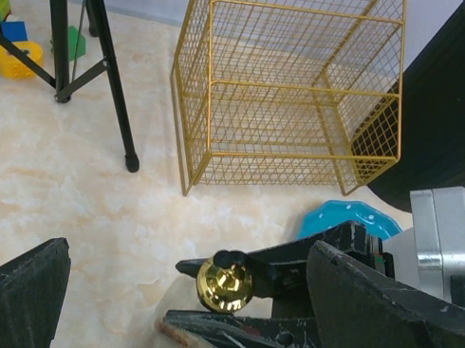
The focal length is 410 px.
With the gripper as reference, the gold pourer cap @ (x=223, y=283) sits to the right.
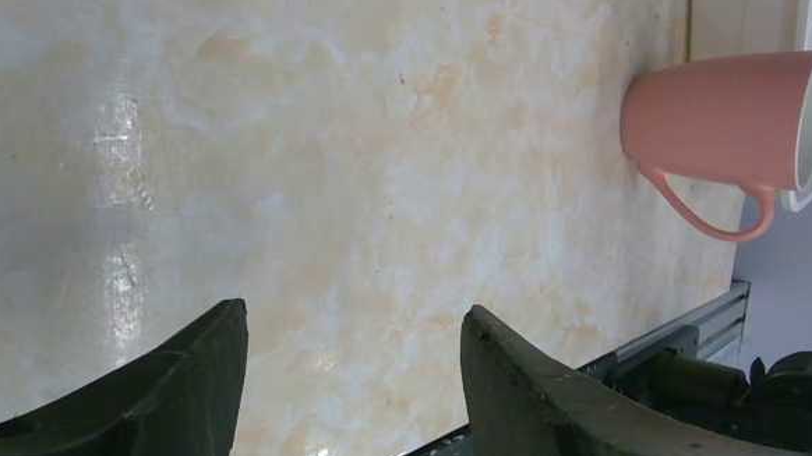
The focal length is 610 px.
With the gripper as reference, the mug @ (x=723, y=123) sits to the right.
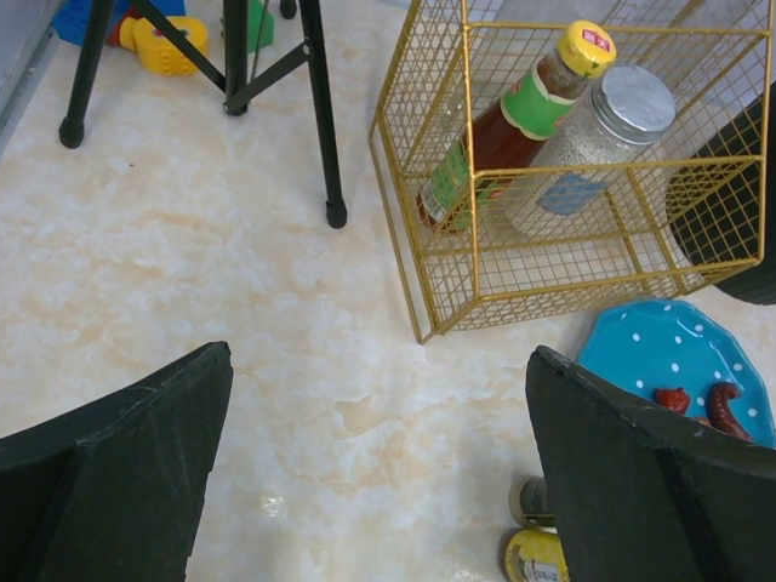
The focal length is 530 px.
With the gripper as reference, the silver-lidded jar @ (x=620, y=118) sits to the right.
